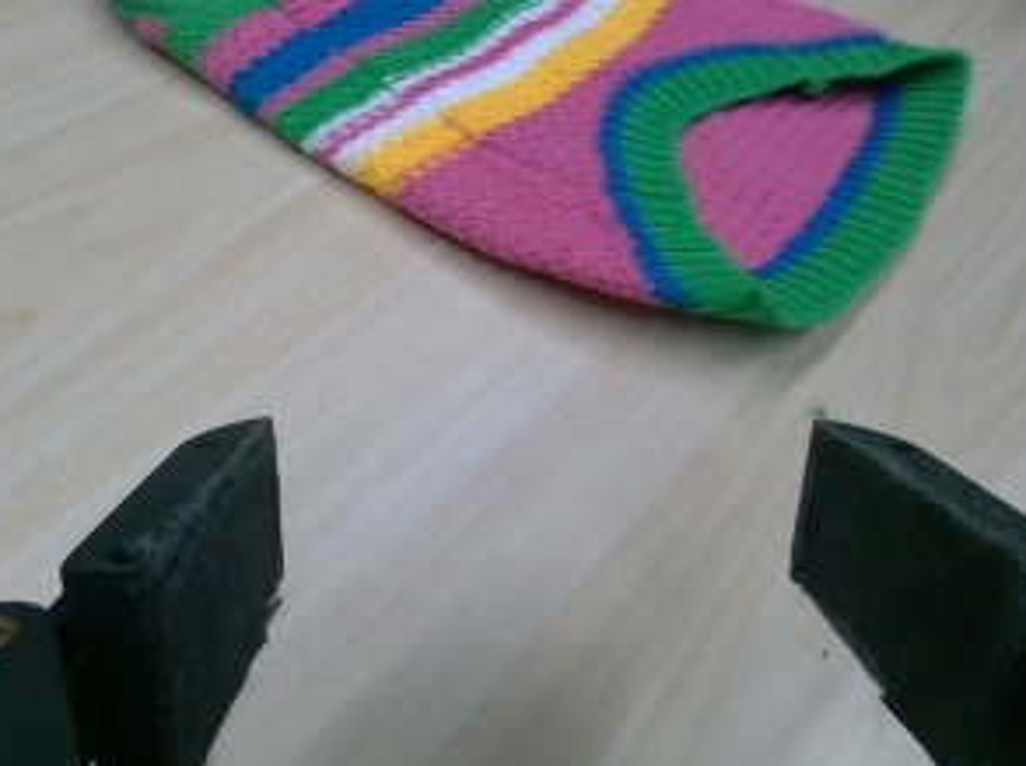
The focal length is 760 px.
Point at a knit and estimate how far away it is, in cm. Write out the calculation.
Position in the image: (677, 148)
Opposite edges: (184, 64), (931, 188)
Apparent size = √((931 - 184)² + (188 - 64)²) = 757 px
Real size ≈ 21.3 cm
Depth = focal length × real size / apparent size = 760 × 21.3 / 757 = 21.4 cm
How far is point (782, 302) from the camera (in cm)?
17.7
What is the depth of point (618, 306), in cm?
18.5
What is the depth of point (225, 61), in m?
0.214
